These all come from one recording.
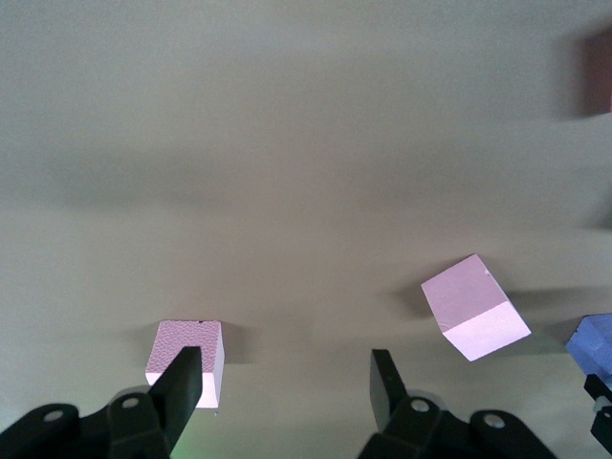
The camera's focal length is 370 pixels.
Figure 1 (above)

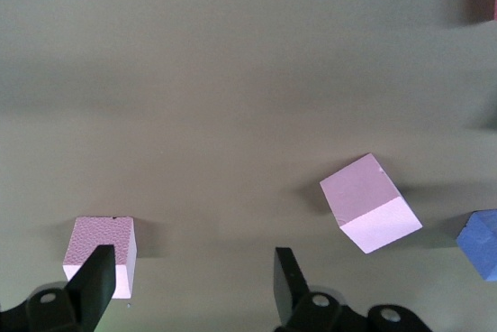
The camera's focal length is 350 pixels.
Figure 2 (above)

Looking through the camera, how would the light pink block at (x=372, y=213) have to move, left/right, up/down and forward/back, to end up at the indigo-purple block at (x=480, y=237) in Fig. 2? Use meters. 0.175 m right, 0.051 m down and 0.101 m forward.
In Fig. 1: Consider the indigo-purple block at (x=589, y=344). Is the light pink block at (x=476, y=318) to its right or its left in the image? Left.
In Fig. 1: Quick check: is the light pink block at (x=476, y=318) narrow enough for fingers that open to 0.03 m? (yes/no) No.
